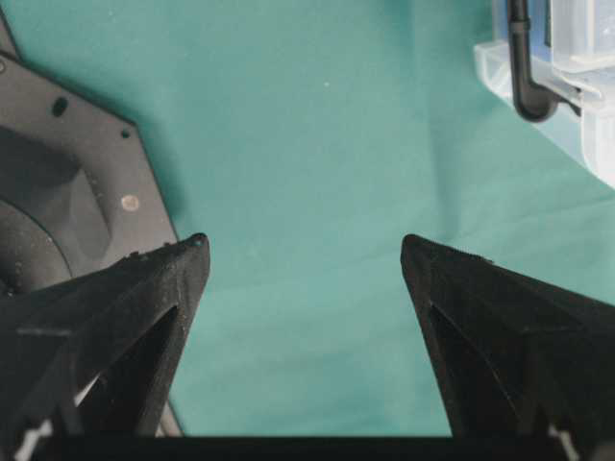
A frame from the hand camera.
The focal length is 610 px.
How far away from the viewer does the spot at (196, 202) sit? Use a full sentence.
The distance between the lens and the spot at (196, 202) is 421 millimeters.
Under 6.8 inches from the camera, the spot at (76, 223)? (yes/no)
No
